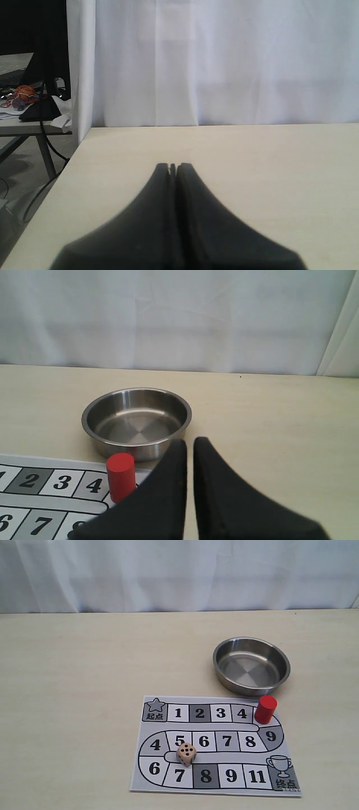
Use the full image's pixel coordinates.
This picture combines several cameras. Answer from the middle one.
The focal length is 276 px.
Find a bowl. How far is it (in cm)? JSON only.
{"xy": [137, 421], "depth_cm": 51.2}
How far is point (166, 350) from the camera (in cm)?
69.8
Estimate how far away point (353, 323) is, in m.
0.64
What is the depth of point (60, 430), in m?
0.48
